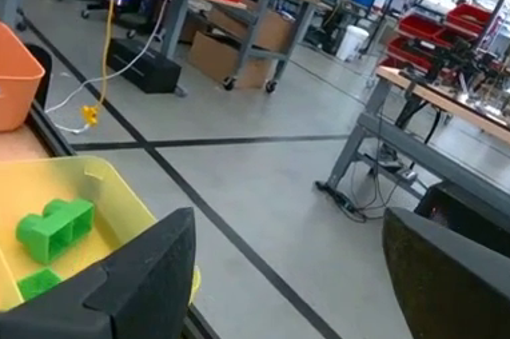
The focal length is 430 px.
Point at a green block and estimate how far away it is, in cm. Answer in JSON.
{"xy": [50, 232], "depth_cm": 35.5}
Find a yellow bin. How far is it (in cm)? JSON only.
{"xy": [8, 187], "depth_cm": 36.9}
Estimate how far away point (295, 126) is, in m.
3.510
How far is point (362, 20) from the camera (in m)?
4.922
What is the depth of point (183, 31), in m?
3.962
